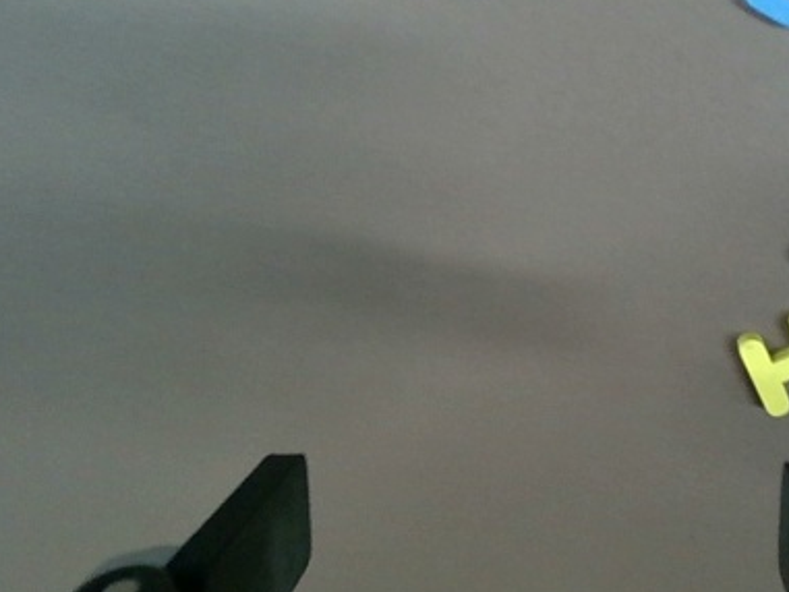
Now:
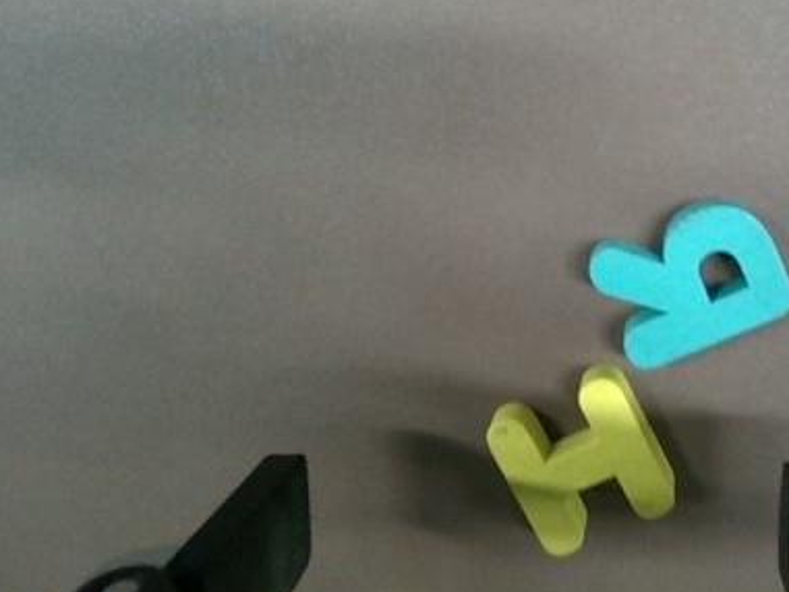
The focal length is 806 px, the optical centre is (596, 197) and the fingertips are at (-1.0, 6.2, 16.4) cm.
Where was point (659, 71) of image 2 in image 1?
out of view
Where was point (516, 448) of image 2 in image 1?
[756, 355]
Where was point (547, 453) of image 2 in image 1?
[771, 359]
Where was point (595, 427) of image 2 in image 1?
out of view
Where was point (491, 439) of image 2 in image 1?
[742, 350]
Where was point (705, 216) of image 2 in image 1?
out of view
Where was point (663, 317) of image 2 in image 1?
out of view
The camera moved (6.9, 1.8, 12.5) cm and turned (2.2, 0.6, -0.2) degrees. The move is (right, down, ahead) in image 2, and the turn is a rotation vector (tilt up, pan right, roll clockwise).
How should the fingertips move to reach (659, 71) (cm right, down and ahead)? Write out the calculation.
Match in image 1: out of view, so can't triangulate
Depth by eye ≈ 15.2 cm
Right of the camera = (x − centre x) × depth ÷ focal length = (659 − 596) × 15.2 ÷ 806 = 1.2 cm
Down from the camera = (y − centre y) × depth ÷ focal length = (71 − 197) × 15.2 ÷ 806 = -2.4 cm
Offset = (right, down, depth) − fingertips = (1.2, -2.4, 15.2) − (-1.0, 6.2, 16.4) = (2.2, -8.6, -1.2) cm
Between the fingers? no
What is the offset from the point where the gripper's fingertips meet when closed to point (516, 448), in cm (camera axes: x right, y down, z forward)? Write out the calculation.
Match in image 1: (756, 355)
Lens distortion: small
With the camera's turn undone = (756, 355) rotated by (-2.2, -0.6, 0.2) degrees = (748, 388)
Shift in x = 748 − 516 = 232 px
Pixels from centre = 748 − 596 = 152 px
Depth = (focal length × move right − pixels from centre × move ahead) ÷ shift = (806 × 6.9 − 152 × 12.5) ÷ 232 = (5561.4 − 1900) ÷ 232 = 3661.4 ÷ 232 = 15.8 cm
Right of the camera = (x − centre x) × depth ÷ focal length = (516 − 596) × 15.8 ÷ 806 = -1.6 cm
Down from the camera = (y − centre y) × depth ÷ focal length = (448 − 197) × 15.8 ÷ 806 = 4.9 cm
Offset = (right, down, depth) − fingertips = (-1.6, 4.9, 15.8) − (-1.0, 6.2, 16.4) = (-0.6, -1.3, -0.6) cm
Between the fingers? maybe
